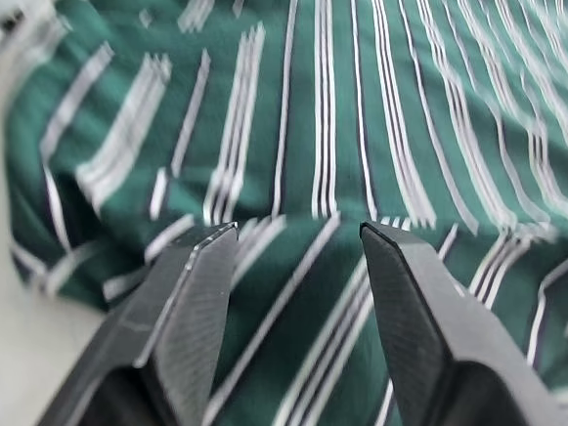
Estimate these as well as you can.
the spot at (399, 266) z distance from camera (centimeters):
6.8
the spot at (514, 276) depth from viewpoint (centimeters):
11.8
the spot at (207, 363)/the spot at (190, 175) closer to camera:
spot at (207, 363)
the spot at (335, 406)/the spot at (503, 65) farther from lens:
spot at (503, 65)
